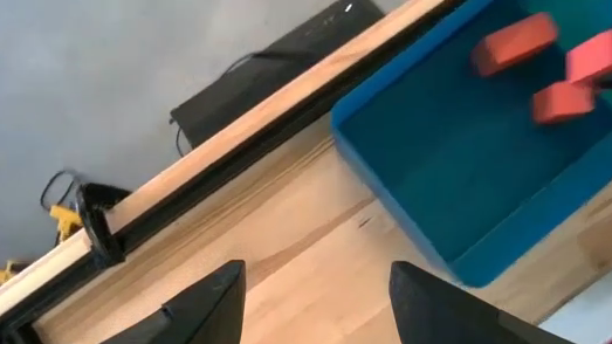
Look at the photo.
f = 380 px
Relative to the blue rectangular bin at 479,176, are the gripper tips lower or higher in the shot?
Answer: Lower.
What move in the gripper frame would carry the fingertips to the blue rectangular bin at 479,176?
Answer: Right 0.169m, then down 0.034m, then forward 0.256m.
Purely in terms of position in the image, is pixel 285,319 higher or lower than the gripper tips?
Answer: Lower.
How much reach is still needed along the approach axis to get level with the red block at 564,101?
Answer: 0.255m.
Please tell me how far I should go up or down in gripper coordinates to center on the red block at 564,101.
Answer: Up 0.036m.
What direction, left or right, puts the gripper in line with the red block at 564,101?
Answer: Right.
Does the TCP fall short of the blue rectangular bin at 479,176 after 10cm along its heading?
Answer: Yes.
